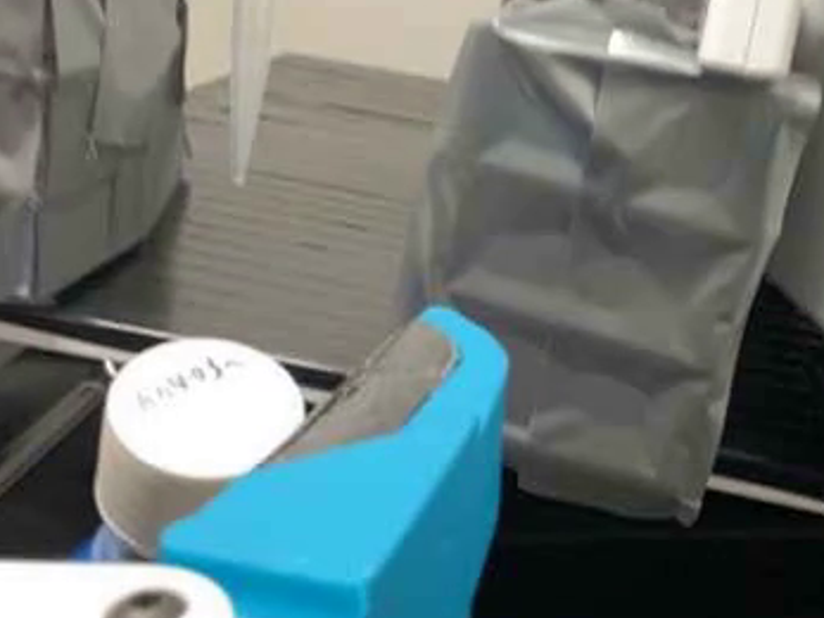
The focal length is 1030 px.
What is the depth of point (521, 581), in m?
0.482
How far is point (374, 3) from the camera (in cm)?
86.2
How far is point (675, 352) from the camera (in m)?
0.263
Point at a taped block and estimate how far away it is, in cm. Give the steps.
Pixel: (613, 284)
Edges: (432, 149), (770, 248)
Apparent span = sqrt((770 - 432)^2 + (248 - 149)^2) = 352 px
True span ≈ 8.6 cm
Distance from the camera = focal length * true span / apparent span = 1030 * 8.6 / 352 = 25.2 cm
